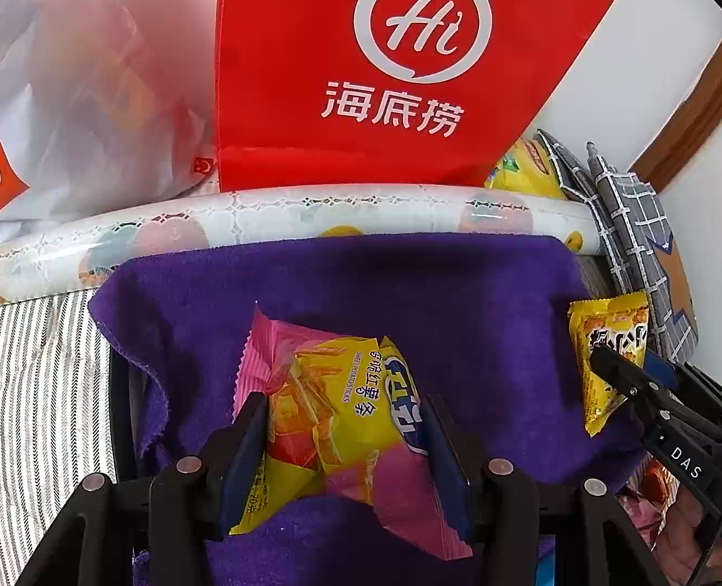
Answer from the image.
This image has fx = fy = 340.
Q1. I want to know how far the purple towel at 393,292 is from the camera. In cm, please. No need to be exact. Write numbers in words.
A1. Twenty-two centimetres

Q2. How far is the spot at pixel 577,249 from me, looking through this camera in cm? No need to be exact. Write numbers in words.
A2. Thirty centimetres

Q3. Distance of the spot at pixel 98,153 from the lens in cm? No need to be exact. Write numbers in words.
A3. Thirteen centimetres

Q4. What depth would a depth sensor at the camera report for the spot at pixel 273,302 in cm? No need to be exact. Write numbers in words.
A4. Nineteen centimetres

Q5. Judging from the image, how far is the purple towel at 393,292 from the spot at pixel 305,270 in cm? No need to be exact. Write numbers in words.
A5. Six centimetres

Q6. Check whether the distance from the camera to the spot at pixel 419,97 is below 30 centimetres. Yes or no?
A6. Yes

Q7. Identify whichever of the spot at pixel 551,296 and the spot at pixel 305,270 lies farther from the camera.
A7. The spot at pixel 551,296

